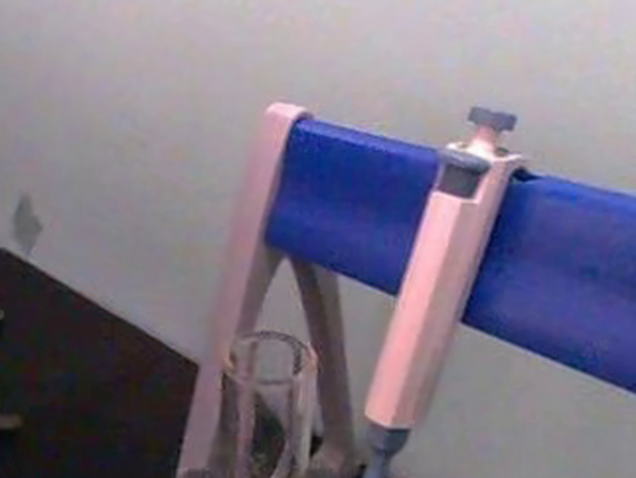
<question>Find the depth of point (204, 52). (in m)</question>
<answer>0.589m.</answer>
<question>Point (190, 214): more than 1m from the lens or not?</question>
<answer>No.</answer>
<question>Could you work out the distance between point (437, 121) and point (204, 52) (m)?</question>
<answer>0.208m.</answer>
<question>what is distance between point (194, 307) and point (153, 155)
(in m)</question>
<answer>0.137m.</answer>
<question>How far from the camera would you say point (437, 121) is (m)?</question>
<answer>0.473m.</answer>
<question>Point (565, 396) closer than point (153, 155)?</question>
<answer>Yes.</answer>
